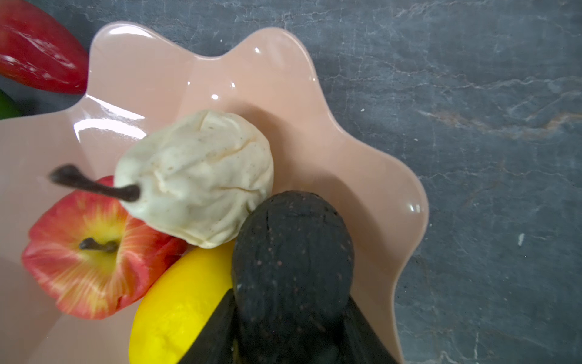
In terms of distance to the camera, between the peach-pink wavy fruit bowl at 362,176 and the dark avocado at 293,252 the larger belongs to the peach-pink wavy fruit bowl.
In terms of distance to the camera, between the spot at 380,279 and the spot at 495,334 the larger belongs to the spot at 495,334.
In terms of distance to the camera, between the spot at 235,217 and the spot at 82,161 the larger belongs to the spot at 82,161.
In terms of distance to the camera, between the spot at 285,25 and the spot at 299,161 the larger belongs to the spot at 285,25.
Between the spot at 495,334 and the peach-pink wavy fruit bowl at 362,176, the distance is 151 mm.
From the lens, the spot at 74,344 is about 128 mm away.
